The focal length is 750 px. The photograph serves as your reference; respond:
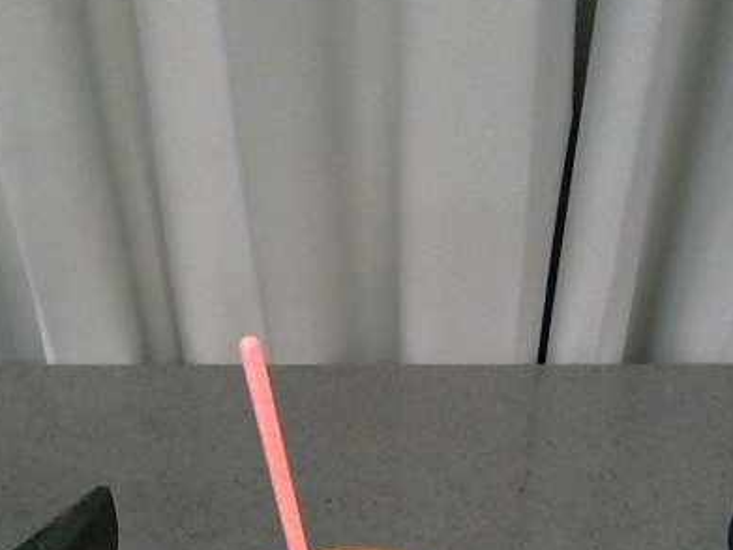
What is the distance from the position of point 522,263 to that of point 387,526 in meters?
0.24

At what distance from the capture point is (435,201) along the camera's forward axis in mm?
586

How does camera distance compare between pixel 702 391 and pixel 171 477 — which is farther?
pixel 702 391

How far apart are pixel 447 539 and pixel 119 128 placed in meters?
0.40

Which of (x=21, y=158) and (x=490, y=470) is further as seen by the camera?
(x=21, y=158)

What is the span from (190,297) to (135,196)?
0.311 feet

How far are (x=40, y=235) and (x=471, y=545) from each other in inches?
16.03

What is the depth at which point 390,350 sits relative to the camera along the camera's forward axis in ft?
2.23

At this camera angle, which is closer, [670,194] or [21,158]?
[21,158]

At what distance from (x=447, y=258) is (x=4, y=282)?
1.314 ft

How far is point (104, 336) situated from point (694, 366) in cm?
51.0

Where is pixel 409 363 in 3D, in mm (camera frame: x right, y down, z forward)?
(38, 79, 658)

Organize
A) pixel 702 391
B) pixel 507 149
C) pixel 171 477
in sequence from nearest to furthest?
pixel 171 477 < pixel 507 149 < pixel 702 391

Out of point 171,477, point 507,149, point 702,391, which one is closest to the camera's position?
point 171,477

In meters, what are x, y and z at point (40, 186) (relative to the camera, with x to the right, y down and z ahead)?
(-0.251, -0.067, 0.575)

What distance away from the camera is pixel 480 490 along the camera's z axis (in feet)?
1.64

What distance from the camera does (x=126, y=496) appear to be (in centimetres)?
49.5

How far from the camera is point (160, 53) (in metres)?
0.54

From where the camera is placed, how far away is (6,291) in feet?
2.22

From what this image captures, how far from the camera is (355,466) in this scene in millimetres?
523

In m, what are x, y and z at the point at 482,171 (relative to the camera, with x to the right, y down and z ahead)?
(0.087, -0.076, 0.571)

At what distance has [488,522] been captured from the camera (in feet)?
1.55

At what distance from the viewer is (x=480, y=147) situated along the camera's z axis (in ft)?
1.84
